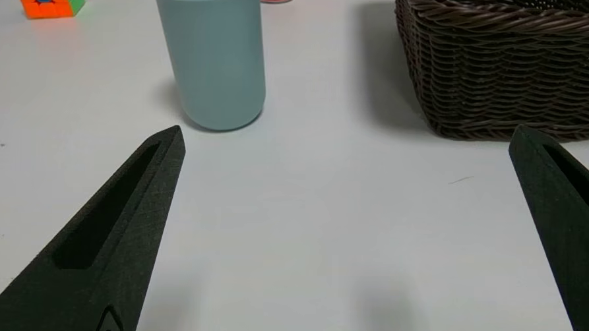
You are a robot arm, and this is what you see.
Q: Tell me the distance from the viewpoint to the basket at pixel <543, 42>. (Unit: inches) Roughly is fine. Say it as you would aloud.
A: Ten inches
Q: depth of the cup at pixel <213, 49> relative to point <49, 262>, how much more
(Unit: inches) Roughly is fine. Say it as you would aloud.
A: Eight inches
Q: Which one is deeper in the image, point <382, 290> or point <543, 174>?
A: Point <382, 290>
